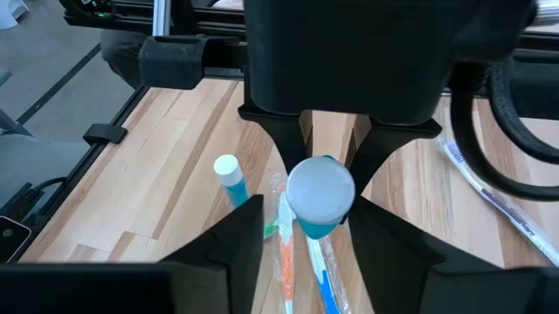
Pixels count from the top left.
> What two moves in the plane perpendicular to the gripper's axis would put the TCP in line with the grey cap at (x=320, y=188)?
right: 0.3 cm; up: 1.3 cm
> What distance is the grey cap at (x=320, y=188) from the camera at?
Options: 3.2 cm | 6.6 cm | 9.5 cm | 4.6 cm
9.5 cm
